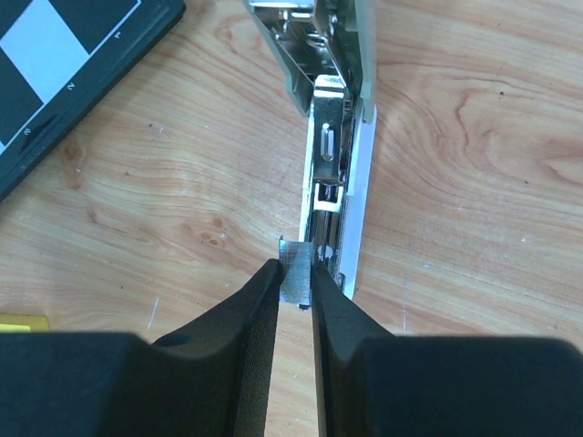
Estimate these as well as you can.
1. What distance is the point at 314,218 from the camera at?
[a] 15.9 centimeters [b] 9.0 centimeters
a
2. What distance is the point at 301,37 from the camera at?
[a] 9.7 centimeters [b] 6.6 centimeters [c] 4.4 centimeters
a
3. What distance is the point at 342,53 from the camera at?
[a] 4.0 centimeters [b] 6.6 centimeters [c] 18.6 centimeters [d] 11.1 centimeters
d
